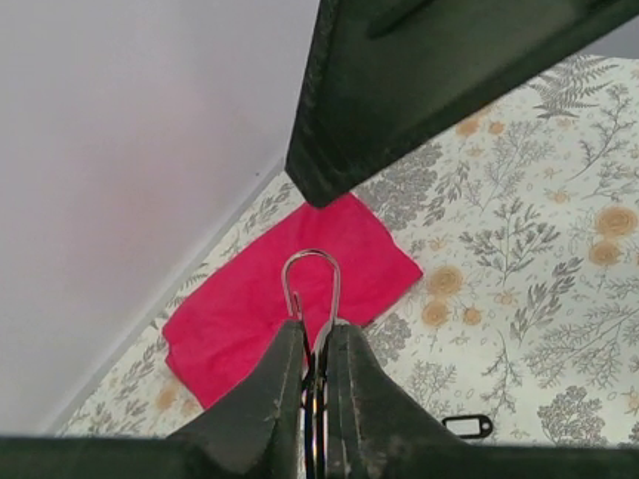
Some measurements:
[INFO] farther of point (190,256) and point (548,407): Point (190,256)
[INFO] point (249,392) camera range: 3.7 inches
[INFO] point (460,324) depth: 22.8 inches
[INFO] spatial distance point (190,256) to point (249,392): 29.5 inches
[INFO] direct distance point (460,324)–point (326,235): 8.3 inches
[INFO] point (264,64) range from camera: 32.5 inches
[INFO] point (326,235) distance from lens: 28.1 inches
